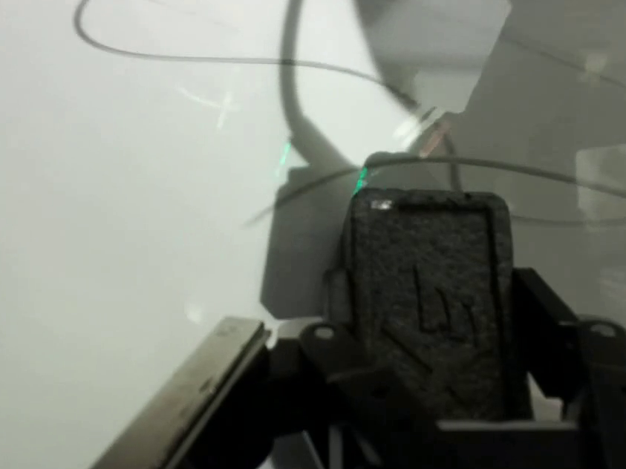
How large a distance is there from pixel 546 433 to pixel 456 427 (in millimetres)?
15

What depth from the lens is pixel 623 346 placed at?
4.53 inches

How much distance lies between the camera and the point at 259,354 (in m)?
0.115

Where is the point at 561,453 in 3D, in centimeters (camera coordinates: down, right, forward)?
(3.6, 4.1, 8.8)

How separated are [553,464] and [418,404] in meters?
0.023

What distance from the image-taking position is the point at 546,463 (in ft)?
0.281

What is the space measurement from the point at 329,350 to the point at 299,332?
0.058 ft

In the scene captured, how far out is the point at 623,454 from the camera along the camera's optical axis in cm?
7.7

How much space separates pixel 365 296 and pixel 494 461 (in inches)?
2.53

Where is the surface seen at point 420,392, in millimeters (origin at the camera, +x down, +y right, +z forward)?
(40, 27, 137)

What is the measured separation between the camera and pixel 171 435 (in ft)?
0.297

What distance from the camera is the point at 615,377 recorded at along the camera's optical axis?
0.097 meters

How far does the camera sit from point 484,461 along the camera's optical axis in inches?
3.40

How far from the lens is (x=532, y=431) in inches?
3.67

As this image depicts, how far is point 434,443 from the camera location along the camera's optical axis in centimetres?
8.1

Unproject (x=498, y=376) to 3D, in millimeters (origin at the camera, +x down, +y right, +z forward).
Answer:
(36, 48, 137)
